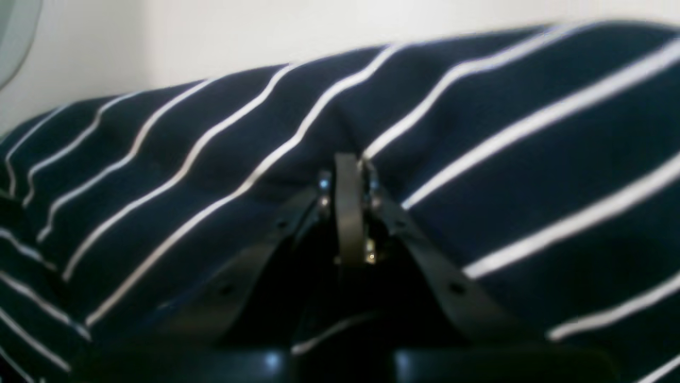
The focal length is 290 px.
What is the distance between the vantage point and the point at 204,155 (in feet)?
0.504

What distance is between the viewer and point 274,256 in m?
0.073

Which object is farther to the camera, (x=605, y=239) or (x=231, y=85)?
(x=231, y=85)

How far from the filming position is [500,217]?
119 millimetres

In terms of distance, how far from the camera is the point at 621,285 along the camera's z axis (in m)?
0.106

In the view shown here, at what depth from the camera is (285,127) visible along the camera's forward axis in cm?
14.6

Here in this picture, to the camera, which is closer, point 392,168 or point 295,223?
point 295,223

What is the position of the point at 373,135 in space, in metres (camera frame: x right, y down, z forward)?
(0.013, -0.027, 0.133)

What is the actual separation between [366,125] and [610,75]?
3.84 inches

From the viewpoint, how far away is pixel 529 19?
12.4 centimetres

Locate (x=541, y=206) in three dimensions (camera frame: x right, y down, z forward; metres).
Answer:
(0.078, 0.005, 0.115)

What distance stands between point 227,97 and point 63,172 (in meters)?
0.125

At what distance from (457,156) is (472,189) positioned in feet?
0.050

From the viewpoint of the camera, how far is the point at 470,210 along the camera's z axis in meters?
0.122

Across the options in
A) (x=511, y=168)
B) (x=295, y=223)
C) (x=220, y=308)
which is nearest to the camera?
(x=220, y=308)

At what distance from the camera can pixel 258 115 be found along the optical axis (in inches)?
5.93

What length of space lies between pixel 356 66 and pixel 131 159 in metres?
0.140
